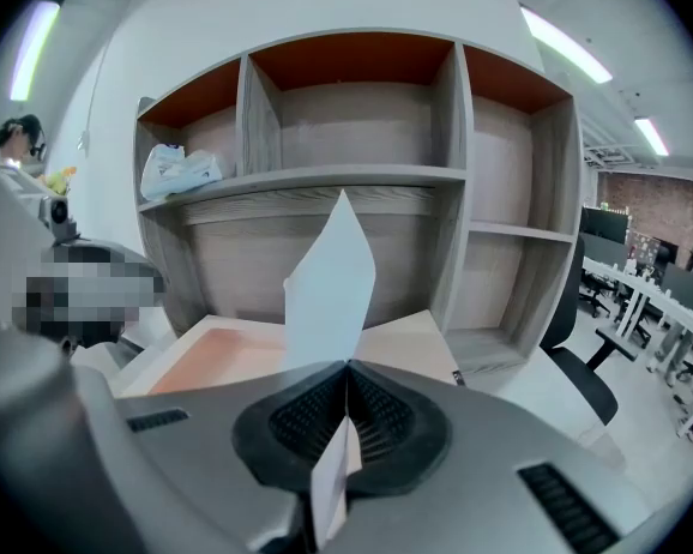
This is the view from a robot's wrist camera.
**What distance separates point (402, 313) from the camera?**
16.5 inches

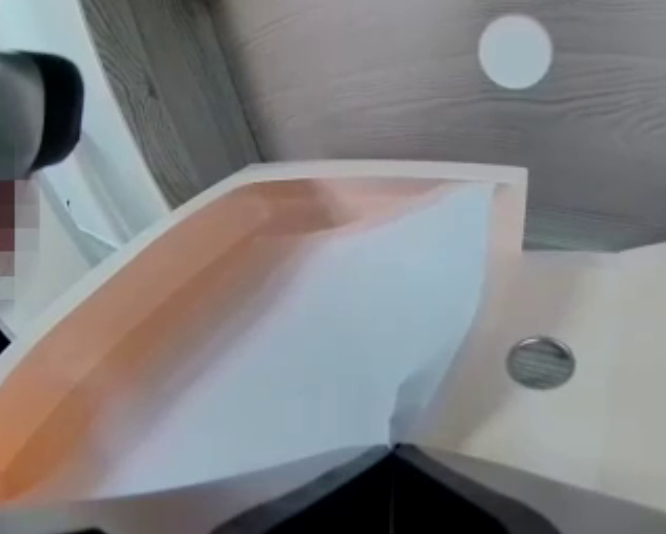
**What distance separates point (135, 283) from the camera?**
7.6 inches

